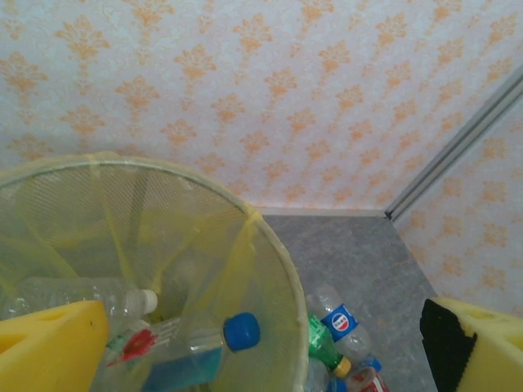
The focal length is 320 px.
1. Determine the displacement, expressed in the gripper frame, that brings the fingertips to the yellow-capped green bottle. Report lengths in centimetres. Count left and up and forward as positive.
[-9.3, -34.8, 26.8]
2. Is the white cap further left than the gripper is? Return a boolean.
true
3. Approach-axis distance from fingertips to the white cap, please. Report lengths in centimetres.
23.8
